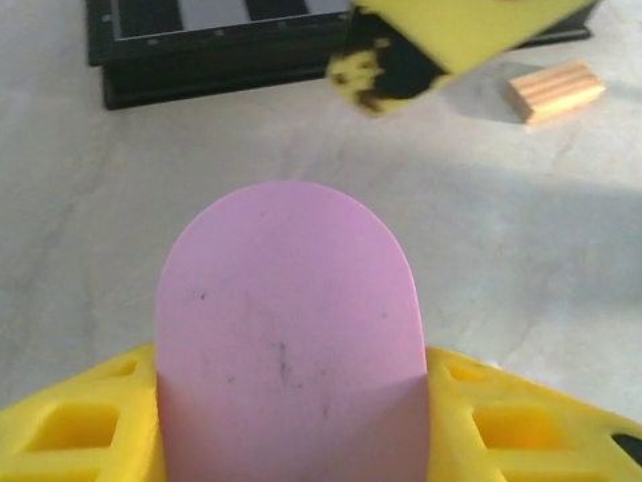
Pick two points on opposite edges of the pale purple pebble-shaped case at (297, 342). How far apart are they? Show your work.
Actual span ≈ 3.9 cm
Opposite edges: (157, 342), (423, 342)
Span in the image = 423 − 157 = 266 px
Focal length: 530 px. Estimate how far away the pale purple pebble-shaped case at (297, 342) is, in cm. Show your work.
Depth = focal length × actual span ÷ span in the image = 530 × 3.9 ÷ 266 = 7.8 cm
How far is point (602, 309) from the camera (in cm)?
28.1
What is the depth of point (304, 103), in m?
0.35
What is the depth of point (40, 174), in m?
0.31
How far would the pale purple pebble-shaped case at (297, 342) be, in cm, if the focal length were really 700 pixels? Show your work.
Depth = focal length × actual span ÷ span in the image = 700 × 3.9 ÷ 266 = 10.3 cm
